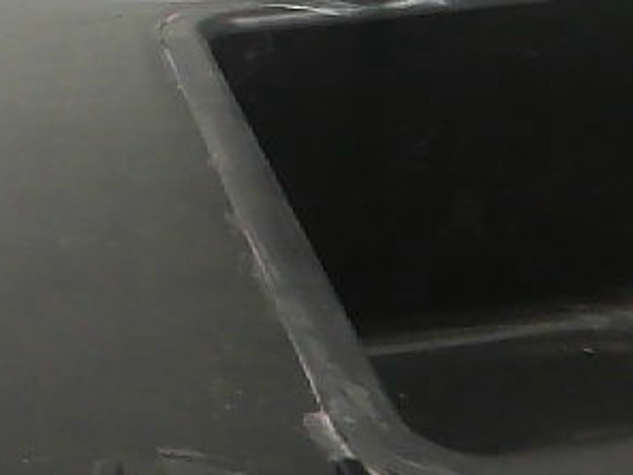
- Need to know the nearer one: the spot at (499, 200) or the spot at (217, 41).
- The spot at (217, 41)
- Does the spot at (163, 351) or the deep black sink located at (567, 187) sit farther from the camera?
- The deep black sink located at (567, 187)
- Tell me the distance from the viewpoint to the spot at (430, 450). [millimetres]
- 336 mm
